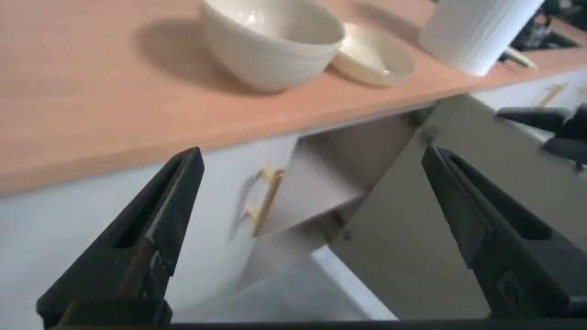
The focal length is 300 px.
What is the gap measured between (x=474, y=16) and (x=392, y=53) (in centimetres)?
16.7

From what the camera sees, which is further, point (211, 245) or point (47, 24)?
point (211, 245)

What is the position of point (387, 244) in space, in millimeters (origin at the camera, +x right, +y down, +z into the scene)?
(265, 213, 836)

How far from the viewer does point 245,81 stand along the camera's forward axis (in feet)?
1.034

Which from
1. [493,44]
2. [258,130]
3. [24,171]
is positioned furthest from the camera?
[493,44]

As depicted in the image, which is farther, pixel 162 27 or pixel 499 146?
pixel 499 146

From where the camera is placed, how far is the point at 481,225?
0.092 metres

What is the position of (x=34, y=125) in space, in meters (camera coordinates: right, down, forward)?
(-0.180, -0.030, 0.204)

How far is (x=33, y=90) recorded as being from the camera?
0.230 m

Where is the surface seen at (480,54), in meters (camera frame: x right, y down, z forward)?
(0.337, -0.205, 0.531)

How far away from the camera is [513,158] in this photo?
537mm

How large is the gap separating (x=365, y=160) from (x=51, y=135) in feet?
2.304

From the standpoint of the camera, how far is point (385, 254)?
855 millimetres

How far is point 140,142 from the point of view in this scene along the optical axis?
0.220 metres

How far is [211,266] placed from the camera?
0.554 meters

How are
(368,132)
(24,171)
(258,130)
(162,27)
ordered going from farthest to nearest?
(368,132) → (162,27) → (258,130) → (24,171)

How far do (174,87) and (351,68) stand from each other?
0.783 ft

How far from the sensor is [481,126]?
55.6cm

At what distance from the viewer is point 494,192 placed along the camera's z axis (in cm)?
9.8

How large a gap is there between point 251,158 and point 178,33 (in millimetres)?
190

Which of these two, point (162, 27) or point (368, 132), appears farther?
point (368, 132)

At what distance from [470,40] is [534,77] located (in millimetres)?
352

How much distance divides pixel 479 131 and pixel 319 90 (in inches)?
14.79
